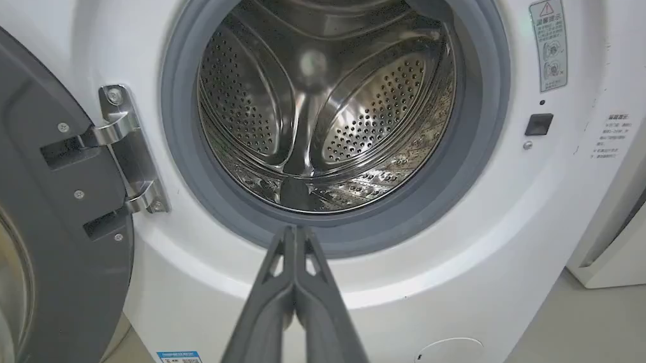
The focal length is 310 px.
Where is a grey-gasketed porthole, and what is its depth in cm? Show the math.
Position in the image: (469, 154)
Edge pixels: (164, 127), (502, 127)
Size in pixels = 502 − 164 = 338 px
True size ≈ 33.8 cm
Depth = focal length × true size ÷ size in pixels = 310 × 33.8 ÷ 338 = 31.0 cm
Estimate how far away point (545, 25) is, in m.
0.26
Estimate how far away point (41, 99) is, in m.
0.23
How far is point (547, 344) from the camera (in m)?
0.61
